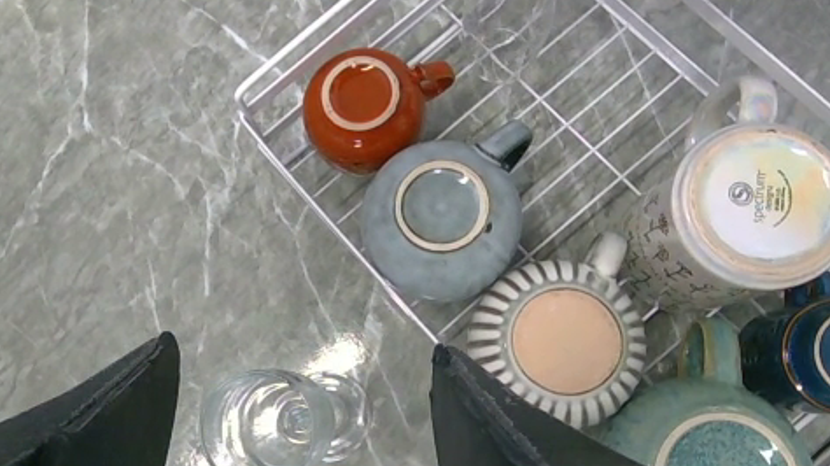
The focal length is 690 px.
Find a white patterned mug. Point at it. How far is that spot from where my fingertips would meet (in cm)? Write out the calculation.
Where the fingertips would meet: at (303, 357), depth ≈ 14.9 cm
White patterned mug: at (555, 331), depth ≈ 37.8 cm
Forward = object depth - fingertip depth = 37.8 - 14.9 = 22.9 cm
Right of the fingertips ≈ 13.0 cm
Down from the fingertips ≈ 1.3 cm
Distance = √(forward² + right² + down²) = √(22.9² + 13.0² + 1.3²) = 26.4 cm
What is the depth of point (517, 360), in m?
0.378
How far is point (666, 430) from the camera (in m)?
0.357
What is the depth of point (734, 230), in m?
0.340
